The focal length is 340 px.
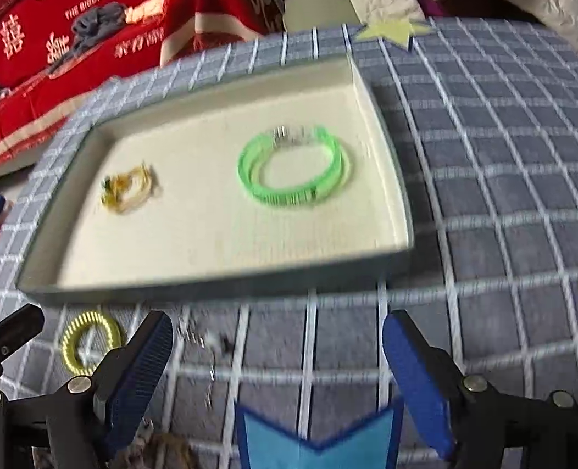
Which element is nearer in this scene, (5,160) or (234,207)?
(234,207)

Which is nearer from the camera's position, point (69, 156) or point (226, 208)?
point (226, 208)

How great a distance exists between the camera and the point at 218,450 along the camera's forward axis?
14.8cm

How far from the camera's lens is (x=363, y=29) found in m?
0.362

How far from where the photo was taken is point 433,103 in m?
0.258

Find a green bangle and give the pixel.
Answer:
(294, 175)

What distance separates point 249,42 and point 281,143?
0.798 ft

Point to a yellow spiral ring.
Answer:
[90,342]

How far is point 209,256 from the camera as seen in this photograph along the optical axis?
8.58 inches

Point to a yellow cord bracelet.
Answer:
(129, 194)

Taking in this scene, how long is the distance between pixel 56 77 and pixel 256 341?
1381mm

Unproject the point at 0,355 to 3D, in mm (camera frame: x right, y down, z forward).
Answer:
(-147, 63, 117)

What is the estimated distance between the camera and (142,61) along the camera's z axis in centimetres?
89.4

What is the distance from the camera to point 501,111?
0.236 m

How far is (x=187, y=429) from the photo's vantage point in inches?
6.19

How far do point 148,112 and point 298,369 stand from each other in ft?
0.949

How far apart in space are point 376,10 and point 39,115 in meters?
1.301

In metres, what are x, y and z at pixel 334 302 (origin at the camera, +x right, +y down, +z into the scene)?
(0.025, 0.038, 0.183)

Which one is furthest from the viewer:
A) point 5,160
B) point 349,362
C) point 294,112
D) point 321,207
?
point 5,160

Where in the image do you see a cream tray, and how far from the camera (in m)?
[209,288], 0.182 m

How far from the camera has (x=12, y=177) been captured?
1.476 meters
